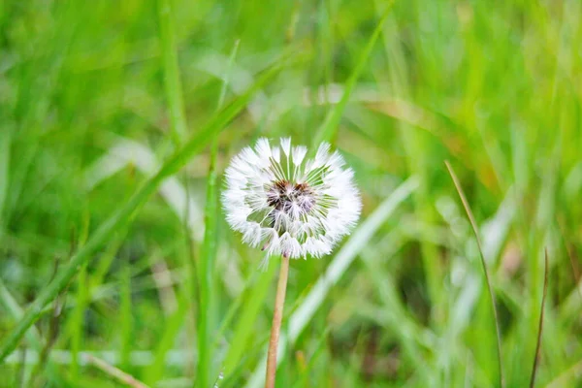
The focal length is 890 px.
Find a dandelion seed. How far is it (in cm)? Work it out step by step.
Pixel: (290, 199)
Edge pixels: (226, 184), (359, 213)
Size in pixels = sqrt((359 - 226)**2 + (213 - 184)**2) = 136 px
True size ~ 4.0 cm
Distance = focal length * true size / size in pixels = 890 * 4.0 / 136 = 26.2 cm
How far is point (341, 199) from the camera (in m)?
0.267
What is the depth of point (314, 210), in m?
0.262
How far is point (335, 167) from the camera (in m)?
0.271
